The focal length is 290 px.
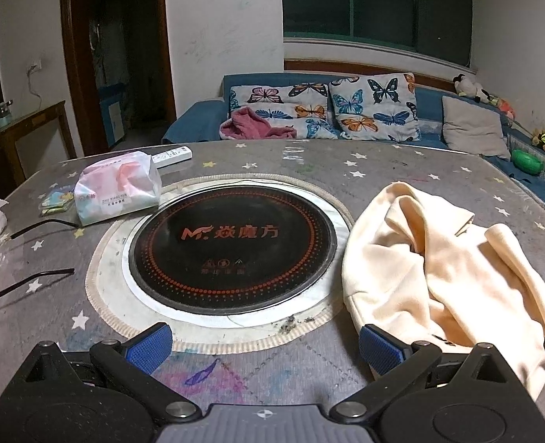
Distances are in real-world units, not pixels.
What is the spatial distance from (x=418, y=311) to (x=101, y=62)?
4.188 m

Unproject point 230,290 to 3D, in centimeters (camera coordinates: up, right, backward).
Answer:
(-6.2, -3.8, -25.7)

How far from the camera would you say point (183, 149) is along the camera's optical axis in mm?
535

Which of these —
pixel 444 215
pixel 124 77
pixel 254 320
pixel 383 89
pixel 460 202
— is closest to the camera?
pixel 254 320

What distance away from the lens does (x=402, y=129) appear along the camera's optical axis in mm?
1741

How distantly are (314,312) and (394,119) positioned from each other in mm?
1846

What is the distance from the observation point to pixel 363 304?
0.660 ft

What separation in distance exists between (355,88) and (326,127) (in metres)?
0.387

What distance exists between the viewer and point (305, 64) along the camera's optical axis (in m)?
1.927

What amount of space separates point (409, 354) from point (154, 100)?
12.722 ft

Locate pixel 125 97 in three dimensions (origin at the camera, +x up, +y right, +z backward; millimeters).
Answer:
(1580, -1777, -3042)

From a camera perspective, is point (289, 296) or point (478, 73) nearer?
point (289, 296)

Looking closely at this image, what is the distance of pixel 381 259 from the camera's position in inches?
9.42

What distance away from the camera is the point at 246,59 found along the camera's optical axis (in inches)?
69.94

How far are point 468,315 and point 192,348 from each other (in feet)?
0.742

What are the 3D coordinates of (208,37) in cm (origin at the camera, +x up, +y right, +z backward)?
(126.7, -41.9, -166.6)

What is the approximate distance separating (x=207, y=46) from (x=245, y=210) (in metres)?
1.830

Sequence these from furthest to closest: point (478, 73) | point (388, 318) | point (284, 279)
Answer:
point (478, 73) → point (284, 279) → point (388, 318)

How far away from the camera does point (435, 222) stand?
0.790 ft

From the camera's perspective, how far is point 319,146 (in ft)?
1.887

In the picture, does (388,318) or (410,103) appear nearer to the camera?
(388,318)

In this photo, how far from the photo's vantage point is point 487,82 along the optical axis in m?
2.079

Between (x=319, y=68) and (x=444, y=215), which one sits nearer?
(x=444, y=215)
